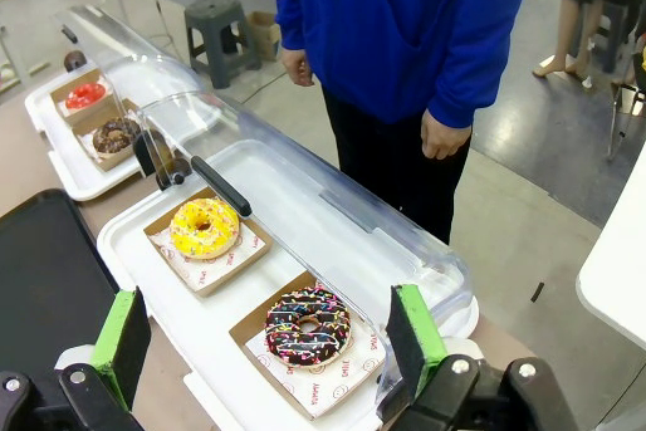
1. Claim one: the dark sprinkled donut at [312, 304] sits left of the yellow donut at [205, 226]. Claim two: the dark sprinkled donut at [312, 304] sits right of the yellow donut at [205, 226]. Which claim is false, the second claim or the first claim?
The first claim.
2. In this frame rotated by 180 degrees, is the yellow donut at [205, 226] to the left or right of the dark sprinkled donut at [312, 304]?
Right.
